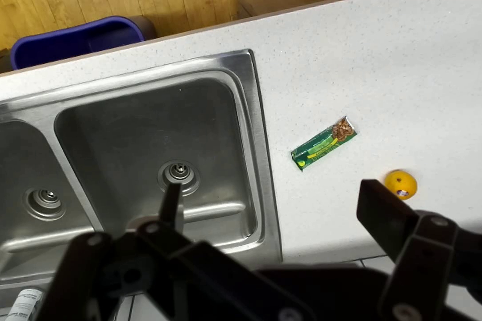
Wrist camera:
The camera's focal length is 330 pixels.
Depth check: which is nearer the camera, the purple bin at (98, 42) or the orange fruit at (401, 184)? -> The orange fruit is nearer.
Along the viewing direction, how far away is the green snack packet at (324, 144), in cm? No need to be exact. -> Approximately 66cm.
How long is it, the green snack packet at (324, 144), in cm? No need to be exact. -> About 13cm, I think.
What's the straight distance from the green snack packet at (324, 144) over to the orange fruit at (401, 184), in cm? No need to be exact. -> It's about 20cm.
